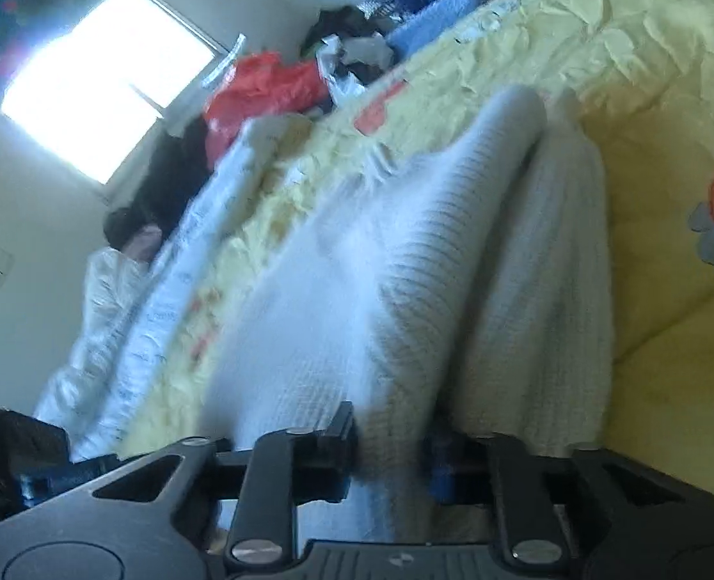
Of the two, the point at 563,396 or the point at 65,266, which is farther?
the point at 65,266

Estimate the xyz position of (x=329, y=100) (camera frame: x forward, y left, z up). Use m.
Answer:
(0.909, 0.059, 0.378)

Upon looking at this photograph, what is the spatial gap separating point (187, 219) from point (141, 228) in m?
0.365

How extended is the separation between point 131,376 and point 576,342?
2.354 ft

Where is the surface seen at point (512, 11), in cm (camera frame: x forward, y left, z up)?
(45.3, -16.7, 31.6)

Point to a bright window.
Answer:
(98, 85)

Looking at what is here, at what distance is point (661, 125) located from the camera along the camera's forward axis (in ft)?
0.649

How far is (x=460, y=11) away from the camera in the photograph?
675mm

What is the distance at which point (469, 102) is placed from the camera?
39.6 centimetres

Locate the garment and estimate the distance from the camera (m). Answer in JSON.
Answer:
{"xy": [437, 268], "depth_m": 0.137}

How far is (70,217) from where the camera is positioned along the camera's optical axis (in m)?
1.933

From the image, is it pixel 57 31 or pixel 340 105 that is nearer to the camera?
pixel 340 105

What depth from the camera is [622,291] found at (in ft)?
0.526

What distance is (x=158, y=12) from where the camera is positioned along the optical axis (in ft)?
7.153

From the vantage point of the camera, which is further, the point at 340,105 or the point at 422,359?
the point at 340,105

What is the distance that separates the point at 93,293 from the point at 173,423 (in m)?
0.597

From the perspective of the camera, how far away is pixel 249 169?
76.4cm

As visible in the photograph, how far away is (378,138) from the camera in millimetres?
517

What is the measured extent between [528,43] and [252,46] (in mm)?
2311
